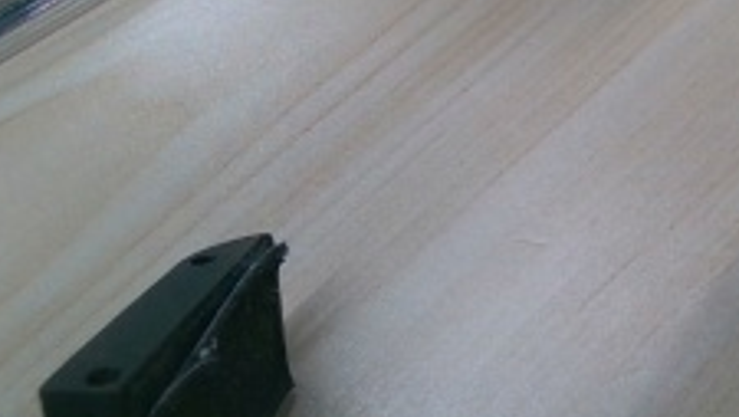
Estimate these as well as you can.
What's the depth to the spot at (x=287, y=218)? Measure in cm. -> I'd say 12.1 centimeters.
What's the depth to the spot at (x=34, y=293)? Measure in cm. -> I'd say 12.0 centimeters.
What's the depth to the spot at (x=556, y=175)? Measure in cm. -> I'd say 11.8 centimeters.
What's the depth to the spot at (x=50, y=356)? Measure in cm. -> I'd say 11.4 centimeters.
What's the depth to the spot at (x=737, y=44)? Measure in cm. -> I'd say 12.7 centimeters.
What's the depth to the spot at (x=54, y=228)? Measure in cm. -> I'd say 12.6 centimeters.
